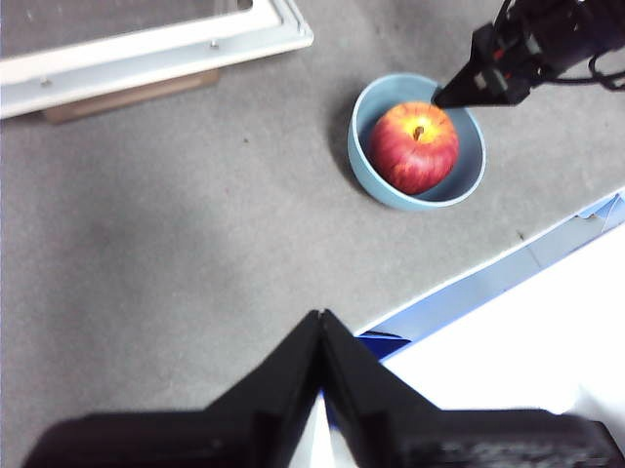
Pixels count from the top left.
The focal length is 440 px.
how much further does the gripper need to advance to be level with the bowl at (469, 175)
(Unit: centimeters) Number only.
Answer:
25.8
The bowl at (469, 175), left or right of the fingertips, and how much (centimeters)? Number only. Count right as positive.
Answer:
12.3
